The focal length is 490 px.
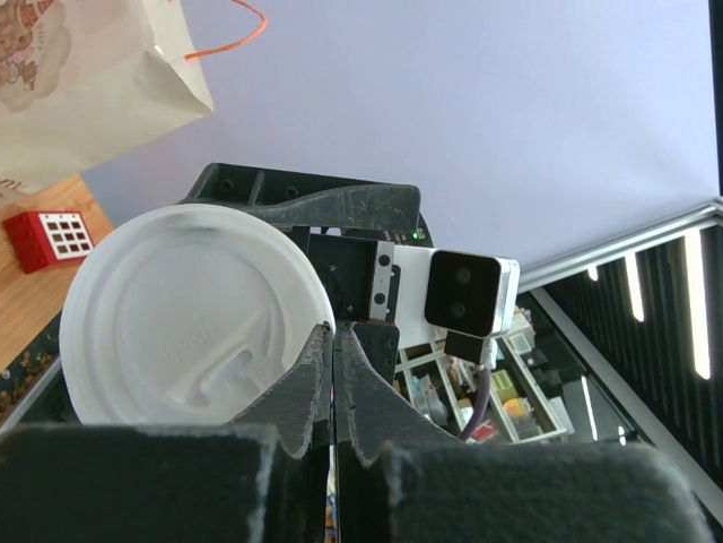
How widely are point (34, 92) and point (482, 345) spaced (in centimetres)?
40.3

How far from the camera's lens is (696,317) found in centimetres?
313.5

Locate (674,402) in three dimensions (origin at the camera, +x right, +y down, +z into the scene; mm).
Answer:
(2427, 1013, 3866)

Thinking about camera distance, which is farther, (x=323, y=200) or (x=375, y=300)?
(x=375, y=300)

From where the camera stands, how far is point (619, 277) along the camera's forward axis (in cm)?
398.5

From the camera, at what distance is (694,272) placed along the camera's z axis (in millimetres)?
3039

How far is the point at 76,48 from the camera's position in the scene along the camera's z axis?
0.385 meters

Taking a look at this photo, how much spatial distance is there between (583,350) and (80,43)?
15.352 feet

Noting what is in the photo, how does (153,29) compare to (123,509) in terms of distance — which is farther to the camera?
(153,29)

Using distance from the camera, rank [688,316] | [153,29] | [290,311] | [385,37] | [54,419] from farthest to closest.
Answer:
[688,316] → [385,37] → [54,419] → [153,29] → [290,311]

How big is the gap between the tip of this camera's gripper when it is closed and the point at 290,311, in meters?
0.016

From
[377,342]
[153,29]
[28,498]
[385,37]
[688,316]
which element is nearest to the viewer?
[28,498]

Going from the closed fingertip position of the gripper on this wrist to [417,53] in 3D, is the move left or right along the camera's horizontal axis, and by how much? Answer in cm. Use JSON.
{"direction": "right", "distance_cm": 8.9}

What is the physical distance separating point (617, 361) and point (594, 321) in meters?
0.377

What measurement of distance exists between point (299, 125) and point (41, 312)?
17.11 inches

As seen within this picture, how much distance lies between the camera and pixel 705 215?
84.3 cm

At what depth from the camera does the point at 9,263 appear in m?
0.502

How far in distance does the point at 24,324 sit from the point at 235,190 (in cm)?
41.3

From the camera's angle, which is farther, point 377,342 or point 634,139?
point 634,139

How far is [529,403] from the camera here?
432.9cm

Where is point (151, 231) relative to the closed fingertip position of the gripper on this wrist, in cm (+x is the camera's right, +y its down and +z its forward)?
(-5.7, -3.1, 0.1)

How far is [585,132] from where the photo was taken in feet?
2.588

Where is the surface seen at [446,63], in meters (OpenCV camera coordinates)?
(0.124, -0.304, 0.722)

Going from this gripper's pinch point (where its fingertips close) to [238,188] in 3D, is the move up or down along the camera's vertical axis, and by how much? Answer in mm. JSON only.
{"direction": "up", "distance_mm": 57}

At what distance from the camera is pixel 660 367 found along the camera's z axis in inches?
152.98

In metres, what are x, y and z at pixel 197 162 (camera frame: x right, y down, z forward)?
(-0.257, -0.170, 0.752)
